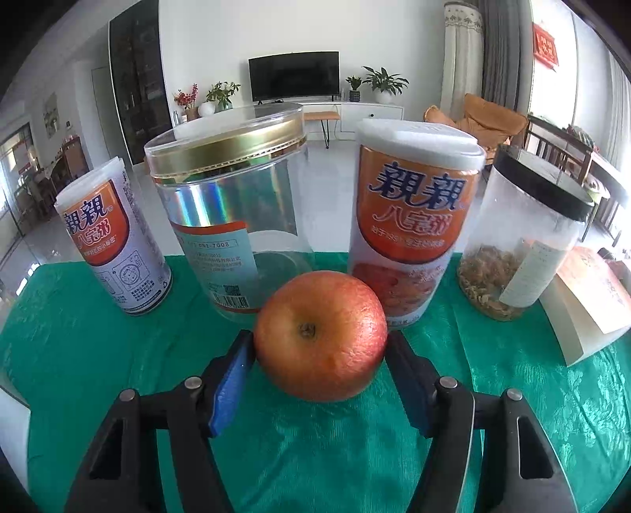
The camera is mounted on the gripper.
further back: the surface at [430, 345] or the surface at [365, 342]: surface at [430, 345]
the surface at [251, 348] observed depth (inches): 4.0
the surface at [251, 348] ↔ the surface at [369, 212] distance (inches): 3.1
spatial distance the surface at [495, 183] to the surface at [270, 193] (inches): 5.1
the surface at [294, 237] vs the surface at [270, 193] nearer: surface at [270, 193]
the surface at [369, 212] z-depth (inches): 3.9
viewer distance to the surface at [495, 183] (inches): 4.4
